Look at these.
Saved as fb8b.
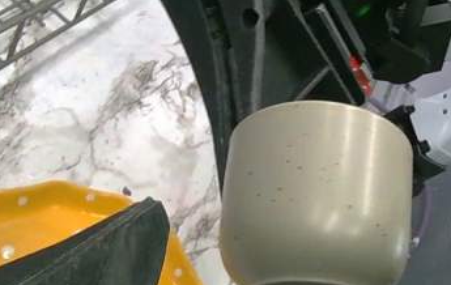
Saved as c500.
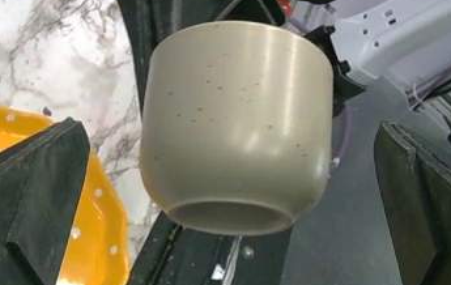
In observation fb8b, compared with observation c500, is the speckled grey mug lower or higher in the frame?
lower

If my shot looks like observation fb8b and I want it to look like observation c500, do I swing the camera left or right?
right

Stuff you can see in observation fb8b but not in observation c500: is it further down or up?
up

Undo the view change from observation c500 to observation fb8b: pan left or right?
right

